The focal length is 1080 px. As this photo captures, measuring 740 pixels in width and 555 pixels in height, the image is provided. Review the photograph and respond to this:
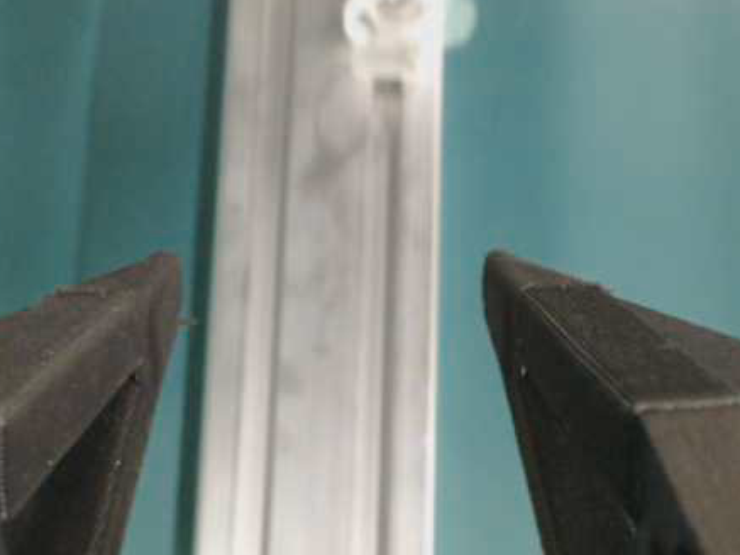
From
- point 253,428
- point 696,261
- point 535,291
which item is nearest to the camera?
point 535,291

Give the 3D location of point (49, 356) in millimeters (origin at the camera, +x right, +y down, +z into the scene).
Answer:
(-30, 7, 102)

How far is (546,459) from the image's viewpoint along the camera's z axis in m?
0.14

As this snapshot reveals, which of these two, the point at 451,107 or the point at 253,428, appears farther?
the point at 451,107

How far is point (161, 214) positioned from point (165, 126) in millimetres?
27

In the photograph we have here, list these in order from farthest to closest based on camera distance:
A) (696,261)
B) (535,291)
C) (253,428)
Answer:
(696,261) > (253,428) > (535,291)

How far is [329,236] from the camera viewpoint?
0.29 m

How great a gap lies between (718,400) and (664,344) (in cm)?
1.7

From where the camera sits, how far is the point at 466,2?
32.5 centimetres

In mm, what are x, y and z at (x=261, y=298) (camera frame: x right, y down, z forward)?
(-29, 6, 288)

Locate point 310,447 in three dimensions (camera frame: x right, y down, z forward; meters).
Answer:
(-0.015, 0.044, 0.283)

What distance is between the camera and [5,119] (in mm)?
316

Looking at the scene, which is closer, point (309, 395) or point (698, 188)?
point (309, 395)

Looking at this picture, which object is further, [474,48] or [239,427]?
[474,48]

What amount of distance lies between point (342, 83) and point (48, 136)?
0.09m

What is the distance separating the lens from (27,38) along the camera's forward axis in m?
0.32

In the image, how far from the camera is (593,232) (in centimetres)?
31.3

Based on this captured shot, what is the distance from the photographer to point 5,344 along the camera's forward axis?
106mm

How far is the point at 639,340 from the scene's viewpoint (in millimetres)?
107

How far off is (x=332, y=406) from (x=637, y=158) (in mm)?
117

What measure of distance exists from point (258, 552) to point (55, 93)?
14.7cm

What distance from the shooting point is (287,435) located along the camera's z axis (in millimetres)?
283

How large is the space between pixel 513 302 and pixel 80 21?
0.754 feet
